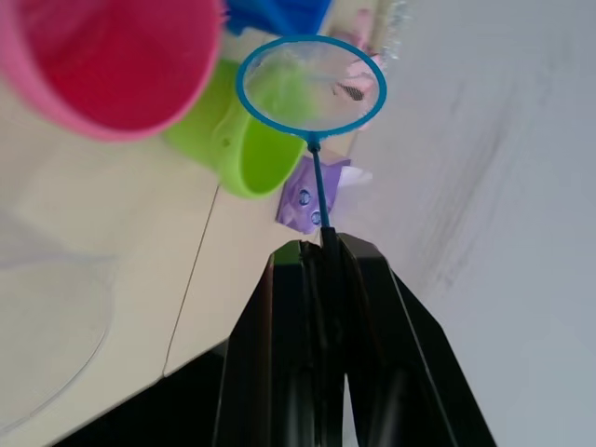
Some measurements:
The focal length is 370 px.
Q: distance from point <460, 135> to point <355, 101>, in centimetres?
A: It's about 62.1 cm.
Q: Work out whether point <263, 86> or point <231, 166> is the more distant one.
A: Point <231, 166> lies farther out.
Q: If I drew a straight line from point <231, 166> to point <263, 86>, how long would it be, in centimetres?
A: Around 7.9 cm.
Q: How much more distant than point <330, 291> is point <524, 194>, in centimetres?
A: 59.1 cm farther.
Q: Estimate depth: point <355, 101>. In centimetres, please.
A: 17.9 cm or so.
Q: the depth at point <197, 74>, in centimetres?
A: It's 18.6 cm away.
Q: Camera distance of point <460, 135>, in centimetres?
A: About 71.6 cm.
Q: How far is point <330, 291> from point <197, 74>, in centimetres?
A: ~15.5 cm
